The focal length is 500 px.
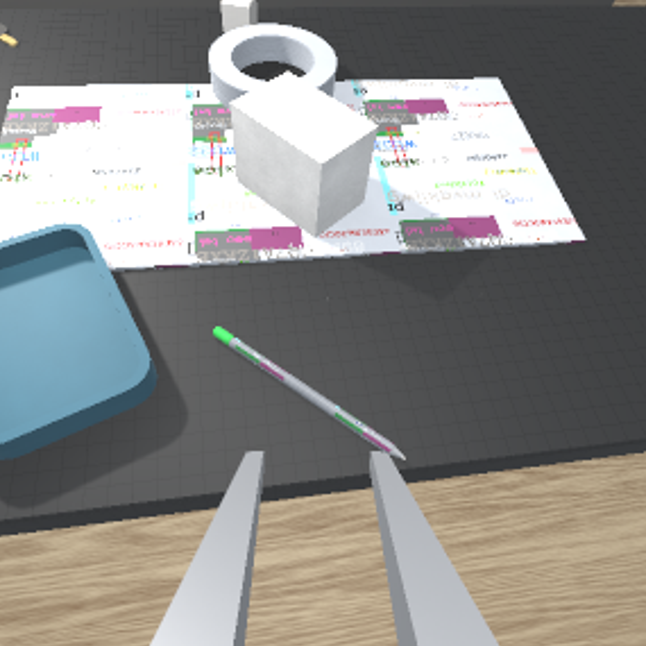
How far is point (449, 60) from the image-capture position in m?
0.555

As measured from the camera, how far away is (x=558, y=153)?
47.8 centimetres

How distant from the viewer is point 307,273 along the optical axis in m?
0.371

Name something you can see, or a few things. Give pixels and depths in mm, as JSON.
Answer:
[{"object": "tray", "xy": [35, 341], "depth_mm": 313}, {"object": "block", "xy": [302, 153], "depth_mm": 342}, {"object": "cube", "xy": [239, 10], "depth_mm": 532}, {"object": "pen", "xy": [309, 393], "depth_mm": 305}]

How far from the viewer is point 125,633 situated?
2.780ft

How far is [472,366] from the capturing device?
1.100 feet

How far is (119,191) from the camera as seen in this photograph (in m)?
0.401

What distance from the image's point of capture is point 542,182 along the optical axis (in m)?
0.447

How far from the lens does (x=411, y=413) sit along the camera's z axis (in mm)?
311
